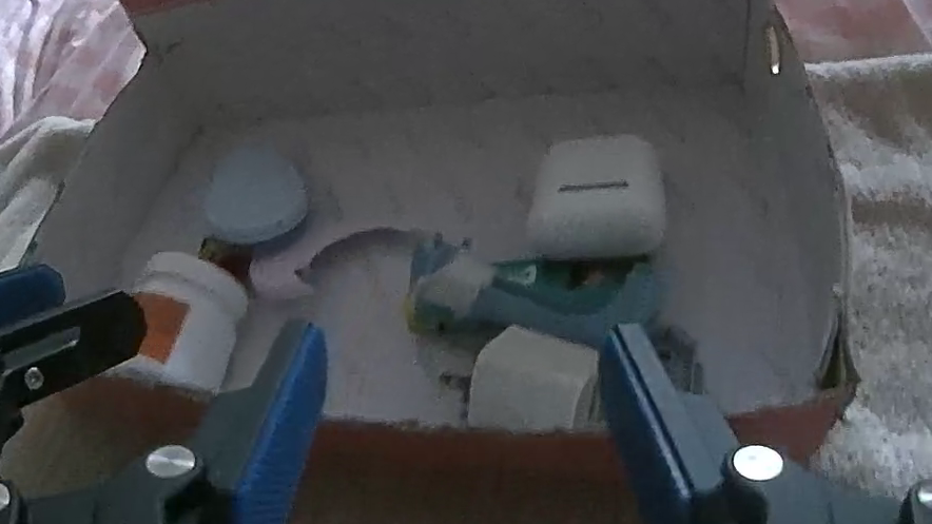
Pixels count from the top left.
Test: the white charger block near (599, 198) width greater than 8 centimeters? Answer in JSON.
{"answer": false}
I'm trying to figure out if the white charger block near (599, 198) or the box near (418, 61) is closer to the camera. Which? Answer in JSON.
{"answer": "white charger block"}
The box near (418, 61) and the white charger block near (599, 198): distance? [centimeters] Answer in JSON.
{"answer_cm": 12}
